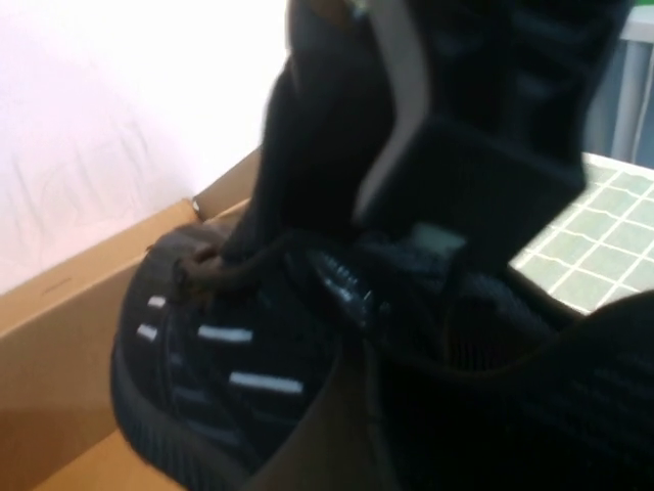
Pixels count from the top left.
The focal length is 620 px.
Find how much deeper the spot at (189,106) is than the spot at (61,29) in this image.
118 mm
